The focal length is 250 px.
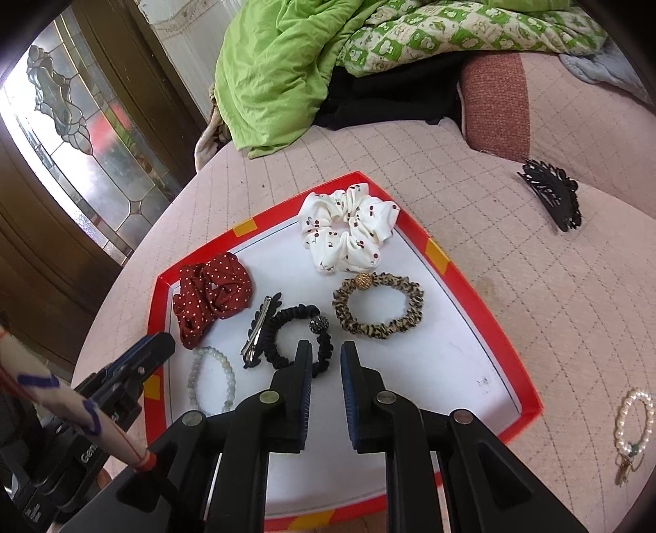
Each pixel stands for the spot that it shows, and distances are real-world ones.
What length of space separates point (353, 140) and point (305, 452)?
0.375 metres

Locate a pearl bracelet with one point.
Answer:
(634, 422)

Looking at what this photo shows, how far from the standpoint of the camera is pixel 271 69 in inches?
11.12

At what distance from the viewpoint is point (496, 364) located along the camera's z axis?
12.7cm

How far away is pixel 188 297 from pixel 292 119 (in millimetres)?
325

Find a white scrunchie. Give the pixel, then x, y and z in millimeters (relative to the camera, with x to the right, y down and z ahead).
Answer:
[349,234], at (20, -38, 193)

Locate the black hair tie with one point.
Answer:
(287,324)

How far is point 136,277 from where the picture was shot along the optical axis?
1.093ft

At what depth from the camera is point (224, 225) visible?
32.1 centimetres

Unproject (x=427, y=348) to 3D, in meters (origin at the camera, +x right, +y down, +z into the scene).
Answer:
(0.068, 0.043, 0.153)

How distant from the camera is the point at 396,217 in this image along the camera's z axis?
0.187 m

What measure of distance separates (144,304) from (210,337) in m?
0.167

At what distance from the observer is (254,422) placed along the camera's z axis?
6.4cm

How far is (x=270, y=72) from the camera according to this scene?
286 mm

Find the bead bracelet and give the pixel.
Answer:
[228,369]

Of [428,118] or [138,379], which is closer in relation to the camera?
[138,379]

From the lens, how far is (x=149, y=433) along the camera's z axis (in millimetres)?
144

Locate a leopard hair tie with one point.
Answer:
(377,328)

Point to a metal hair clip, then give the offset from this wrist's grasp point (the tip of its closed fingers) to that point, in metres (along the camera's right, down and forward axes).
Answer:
(256, 331), offset (-0.054, 0.001, 0.061)

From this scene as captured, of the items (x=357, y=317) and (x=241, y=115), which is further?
(x=241, y=115)

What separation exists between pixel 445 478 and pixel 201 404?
0.620 feet

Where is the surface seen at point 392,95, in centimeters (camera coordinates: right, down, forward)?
(11.4, -31.0, 32.1)
